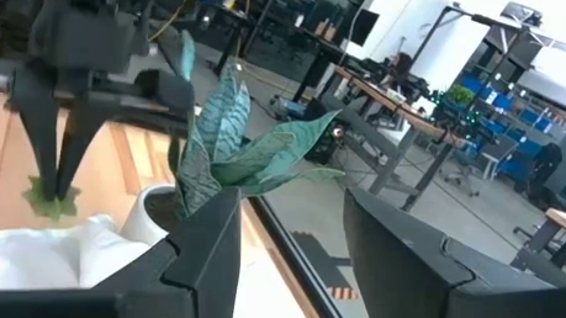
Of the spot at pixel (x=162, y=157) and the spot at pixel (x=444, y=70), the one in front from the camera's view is the spot at pixel (x=162, y=157).
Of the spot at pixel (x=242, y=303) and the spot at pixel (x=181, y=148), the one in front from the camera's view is the spot at pixel (x=181, y=148).
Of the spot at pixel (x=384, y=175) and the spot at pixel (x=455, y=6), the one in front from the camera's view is the spot at pixel (x=384, y=175).
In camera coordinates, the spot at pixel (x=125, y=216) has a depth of 47 cm.
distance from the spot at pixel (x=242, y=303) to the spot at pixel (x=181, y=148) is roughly 19 cm
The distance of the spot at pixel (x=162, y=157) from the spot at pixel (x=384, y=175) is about 290 cm.
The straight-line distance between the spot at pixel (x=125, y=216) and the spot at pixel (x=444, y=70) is 463 cm.
